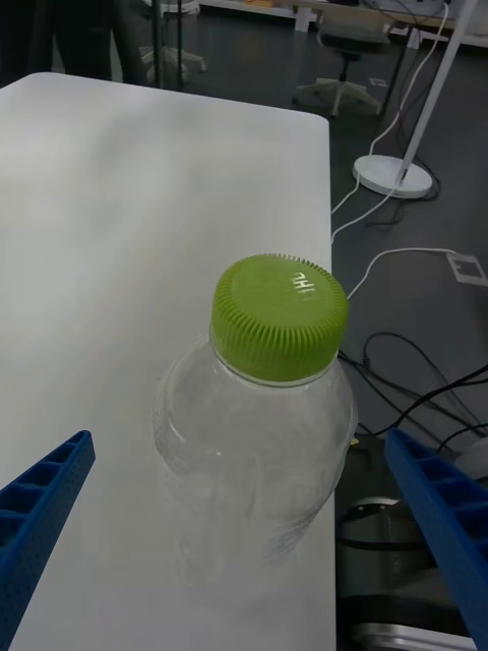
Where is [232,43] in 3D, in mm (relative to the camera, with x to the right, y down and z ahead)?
(-110, -3174, 4423)

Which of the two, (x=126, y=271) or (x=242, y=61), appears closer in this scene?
(x=126, y=271)

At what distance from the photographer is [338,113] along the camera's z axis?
3.101m

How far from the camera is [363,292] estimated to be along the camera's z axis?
1587 mm

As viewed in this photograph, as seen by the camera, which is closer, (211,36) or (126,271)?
(126,271)

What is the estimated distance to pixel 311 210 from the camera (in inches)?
20.94

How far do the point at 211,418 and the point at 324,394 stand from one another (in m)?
0.029

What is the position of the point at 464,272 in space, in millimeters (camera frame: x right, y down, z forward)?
(975, -244, 1746)

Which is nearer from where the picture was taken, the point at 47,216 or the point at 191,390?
the point at 191,390

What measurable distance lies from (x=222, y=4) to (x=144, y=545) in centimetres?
675.8

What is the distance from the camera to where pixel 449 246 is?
1.875 meters

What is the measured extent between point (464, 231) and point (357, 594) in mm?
1927

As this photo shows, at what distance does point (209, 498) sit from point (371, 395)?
47.57 inches

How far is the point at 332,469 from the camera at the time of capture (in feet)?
0.373

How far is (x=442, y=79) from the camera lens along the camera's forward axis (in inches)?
70.98

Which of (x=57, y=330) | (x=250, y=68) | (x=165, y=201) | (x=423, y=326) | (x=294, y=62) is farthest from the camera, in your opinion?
(x=294, y=62)

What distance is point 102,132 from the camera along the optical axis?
63.4cm

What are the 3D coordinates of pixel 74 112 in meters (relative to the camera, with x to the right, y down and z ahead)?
(-0.286, -0.368, 0.678)

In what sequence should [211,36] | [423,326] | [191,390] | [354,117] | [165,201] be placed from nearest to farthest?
[191,390]
[165,201]
[423,326]
[354,117]
[211,36]

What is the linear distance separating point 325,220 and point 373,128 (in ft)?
9.480

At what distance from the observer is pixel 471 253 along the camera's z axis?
1.847 m

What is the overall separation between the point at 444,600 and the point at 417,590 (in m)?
0.045

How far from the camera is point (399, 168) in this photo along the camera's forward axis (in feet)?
7.594
